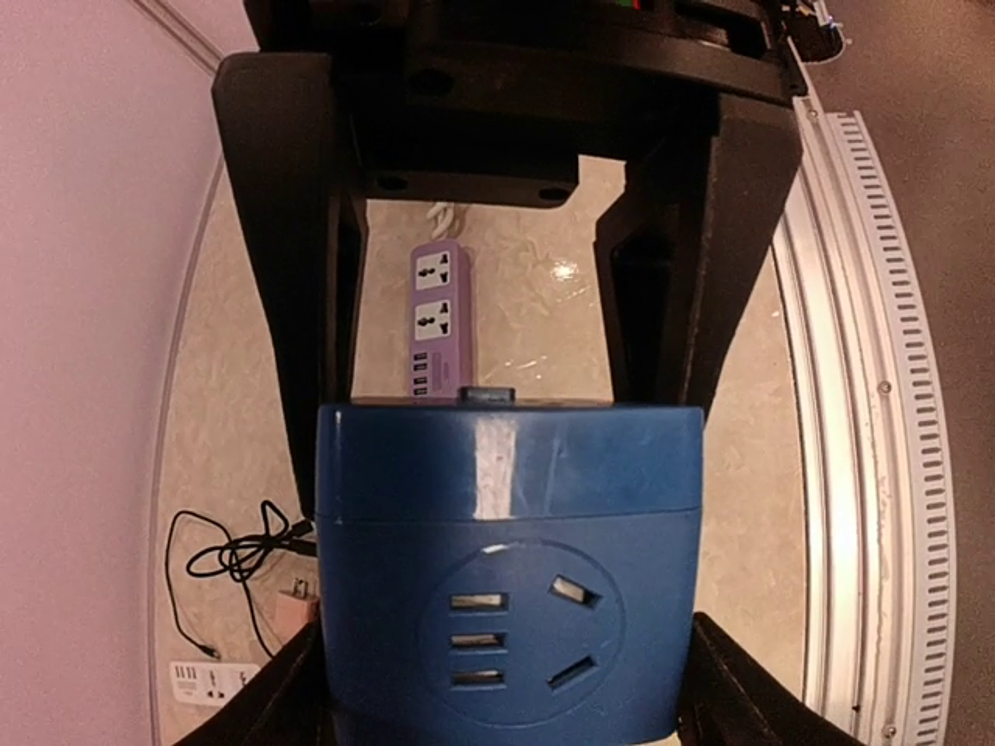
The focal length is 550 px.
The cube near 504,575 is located 3.3 centimetres from the end effector's fingertips.
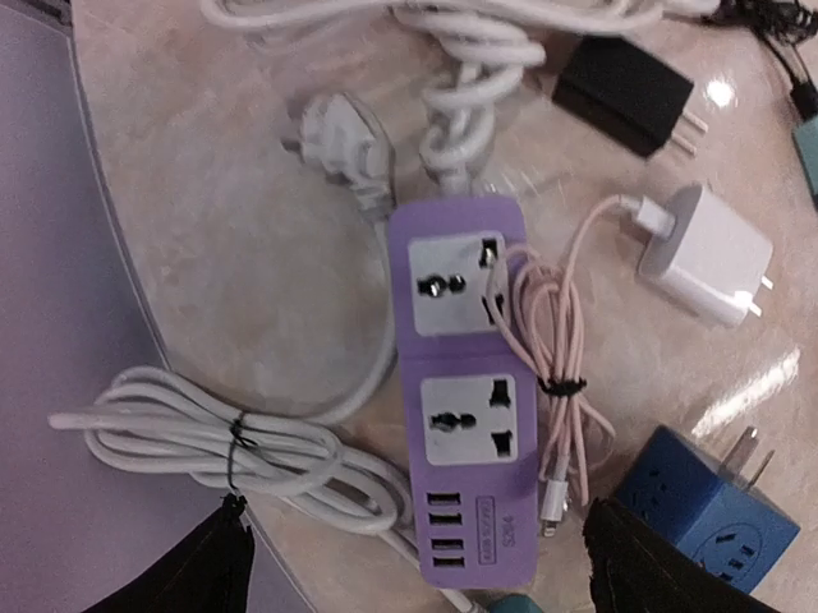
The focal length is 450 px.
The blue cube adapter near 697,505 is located 10.5 centimetres from the end effector's fingertips.
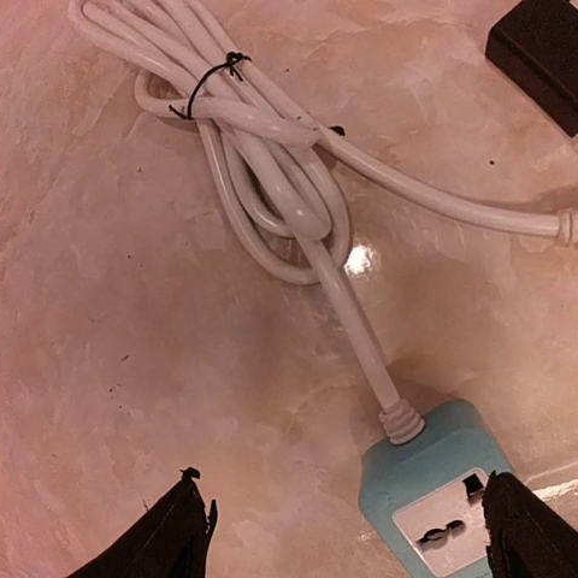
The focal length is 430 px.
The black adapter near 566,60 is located 15.2 centimetres from the end effector's fingertips.
